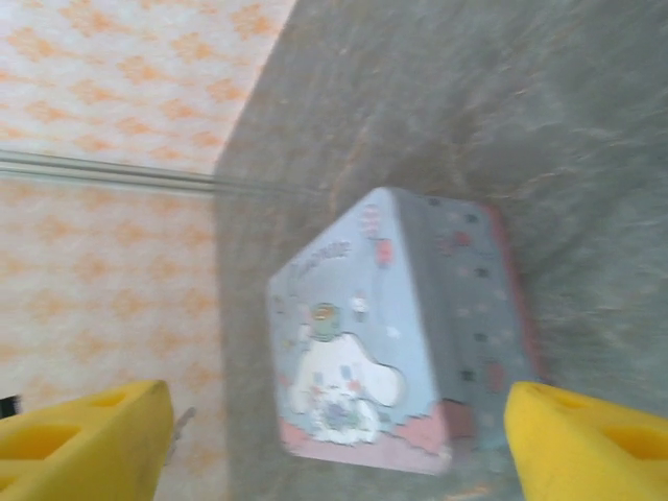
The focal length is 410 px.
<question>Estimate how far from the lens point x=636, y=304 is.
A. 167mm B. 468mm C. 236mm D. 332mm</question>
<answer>A.</answer>
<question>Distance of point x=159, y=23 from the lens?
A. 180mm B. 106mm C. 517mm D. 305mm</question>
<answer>C.</answer>
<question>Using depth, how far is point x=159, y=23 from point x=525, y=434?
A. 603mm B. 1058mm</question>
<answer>A.</answer>
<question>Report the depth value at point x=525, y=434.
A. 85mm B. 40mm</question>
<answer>A.</answer>
